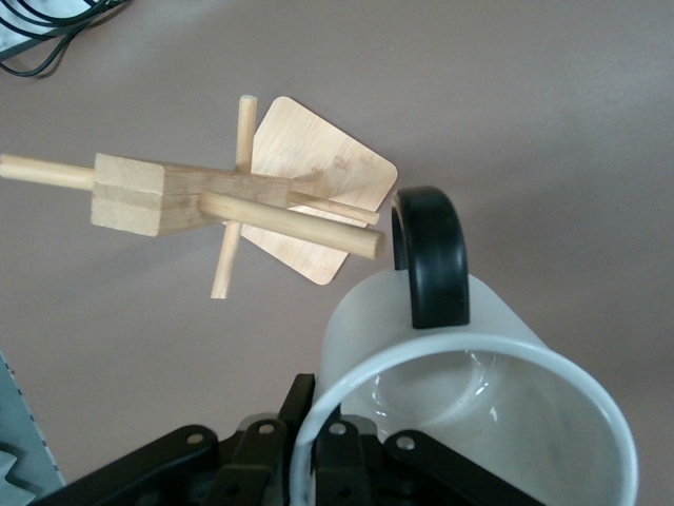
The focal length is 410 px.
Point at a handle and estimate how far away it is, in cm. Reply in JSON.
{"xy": [431, 258], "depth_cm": 11.1}
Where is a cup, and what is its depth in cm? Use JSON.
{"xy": [494, 411], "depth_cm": 17.9}
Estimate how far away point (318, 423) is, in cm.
11.8
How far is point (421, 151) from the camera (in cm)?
45.6
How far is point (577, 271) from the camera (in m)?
0.46
